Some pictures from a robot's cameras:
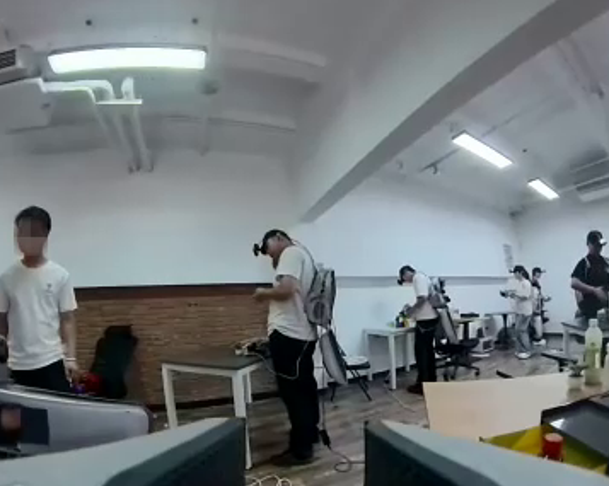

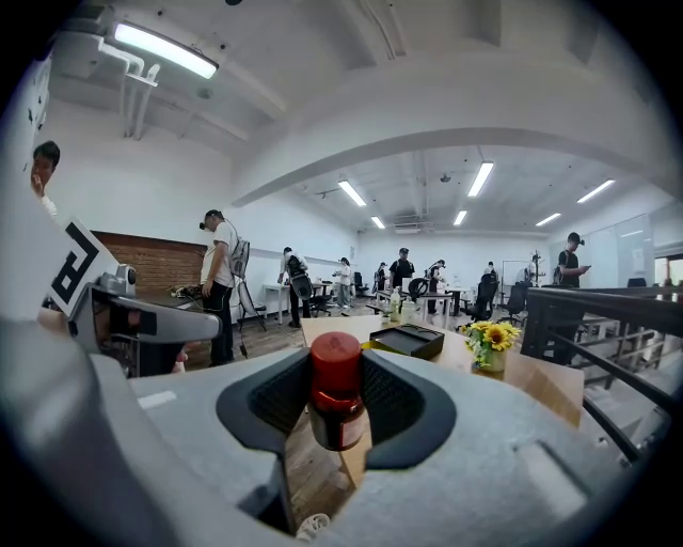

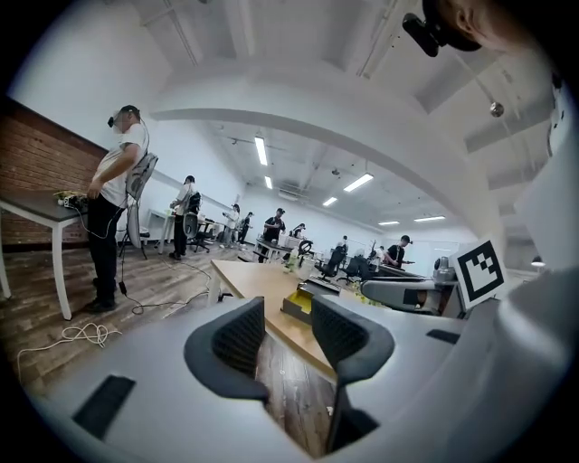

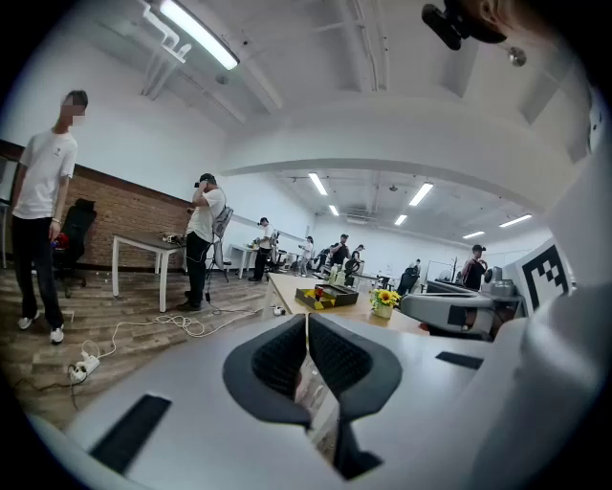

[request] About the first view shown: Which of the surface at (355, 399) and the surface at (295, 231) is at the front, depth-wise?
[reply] The surface at (355, 399)
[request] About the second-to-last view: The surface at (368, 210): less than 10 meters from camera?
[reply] Yep
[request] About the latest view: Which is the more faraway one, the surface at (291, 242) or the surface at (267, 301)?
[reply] The surface at (291, 242)
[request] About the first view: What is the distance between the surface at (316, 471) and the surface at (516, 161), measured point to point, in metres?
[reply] 5.22 meters
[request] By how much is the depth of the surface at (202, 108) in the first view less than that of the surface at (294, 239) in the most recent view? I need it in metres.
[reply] 3.59 meters
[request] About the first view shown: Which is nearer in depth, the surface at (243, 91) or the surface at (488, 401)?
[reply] The surface at (488, 401)
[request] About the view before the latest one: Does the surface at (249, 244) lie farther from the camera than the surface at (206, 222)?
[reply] Yep
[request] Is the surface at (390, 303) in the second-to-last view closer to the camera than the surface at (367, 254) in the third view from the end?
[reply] Yep
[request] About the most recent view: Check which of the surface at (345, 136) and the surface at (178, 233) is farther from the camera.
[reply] The surface at (178, 233)
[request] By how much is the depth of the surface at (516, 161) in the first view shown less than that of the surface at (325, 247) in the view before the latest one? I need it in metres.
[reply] 1.90 meters
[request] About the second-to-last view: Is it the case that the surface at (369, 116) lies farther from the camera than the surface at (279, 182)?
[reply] Nope
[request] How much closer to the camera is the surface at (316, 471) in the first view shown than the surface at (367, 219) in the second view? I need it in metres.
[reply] 4.78 meters
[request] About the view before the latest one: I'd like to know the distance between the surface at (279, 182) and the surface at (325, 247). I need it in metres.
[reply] 3.45 meters
